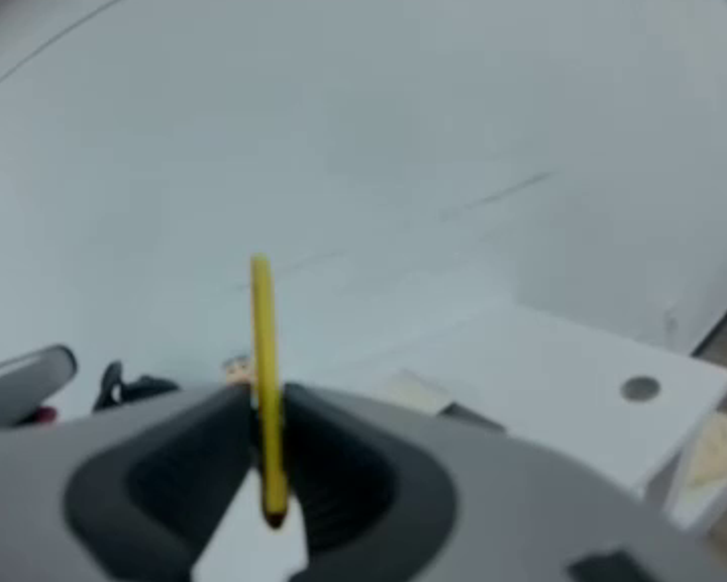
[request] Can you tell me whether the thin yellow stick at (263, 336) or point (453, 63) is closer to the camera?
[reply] the thin yellow stick at (263, 336)
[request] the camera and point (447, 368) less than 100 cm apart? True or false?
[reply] true
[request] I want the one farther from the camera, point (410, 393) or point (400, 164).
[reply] point (400, 164)
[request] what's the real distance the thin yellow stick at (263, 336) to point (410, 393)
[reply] 46.8 cm
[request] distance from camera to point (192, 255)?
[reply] 72.4 cm
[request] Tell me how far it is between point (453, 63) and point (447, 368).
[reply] 80.9 cm
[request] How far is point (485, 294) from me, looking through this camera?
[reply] 88.6 cm
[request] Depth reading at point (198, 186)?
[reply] 69.2 cm
